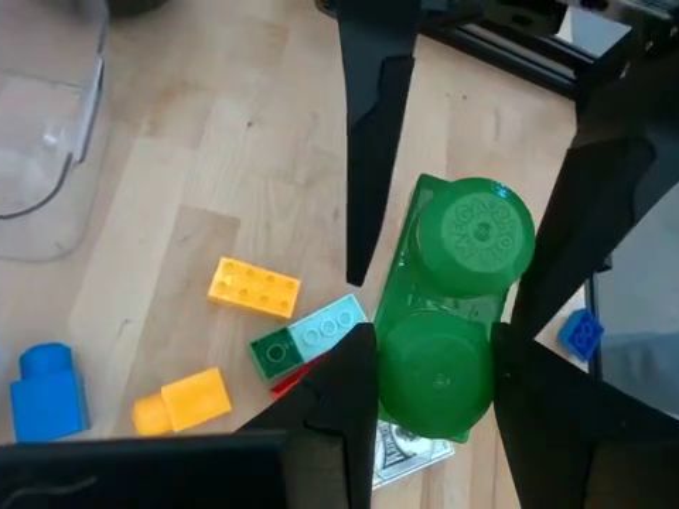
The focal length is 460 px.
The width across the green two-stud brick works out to 1.1in.
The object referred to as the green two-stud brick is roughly 2.3in long.
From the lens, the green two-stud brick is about 3.8in away.
